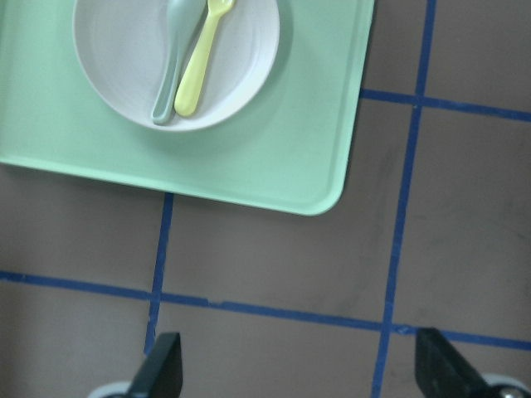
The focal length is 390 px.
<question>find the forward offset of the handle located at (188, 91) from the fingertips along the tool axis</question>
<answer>About 241 mm.</answer>
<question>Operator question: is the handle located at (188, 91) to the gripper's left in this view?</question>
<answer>yes</answer>
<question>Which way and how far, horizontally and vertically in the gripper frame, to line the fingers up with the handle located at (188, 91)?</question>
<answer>Left: 93 mm, then up: 143 mm.</answer>
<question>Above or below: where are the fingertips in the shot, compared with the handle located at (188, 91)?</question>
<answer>Below.</answer>
